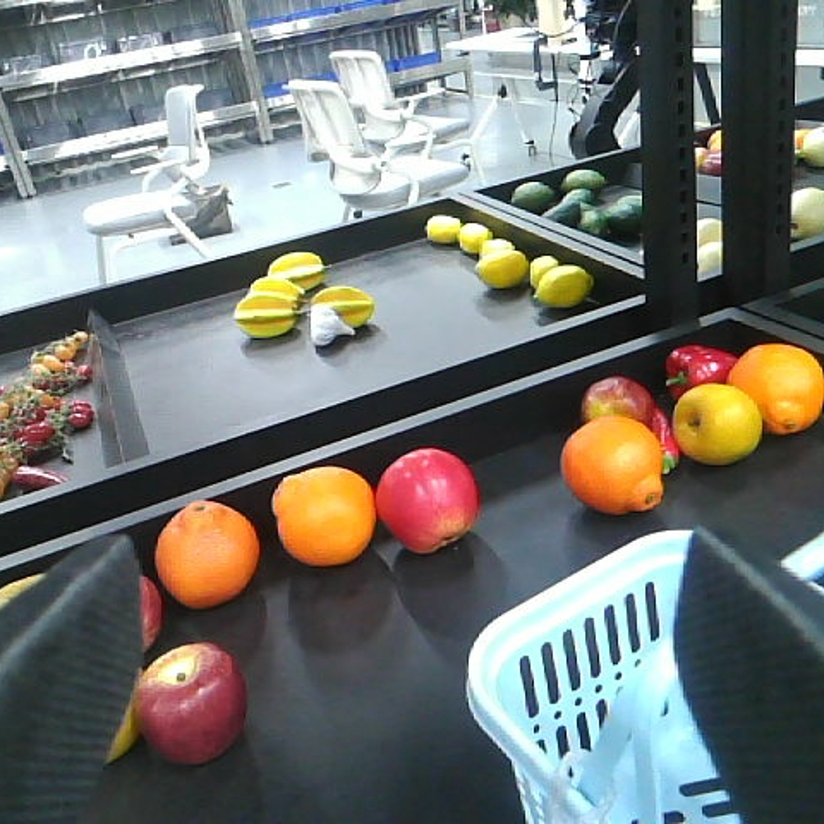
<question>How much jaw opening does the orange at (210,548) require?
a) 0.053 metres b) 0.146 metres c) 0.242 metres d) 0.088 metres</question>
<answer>d</answer>
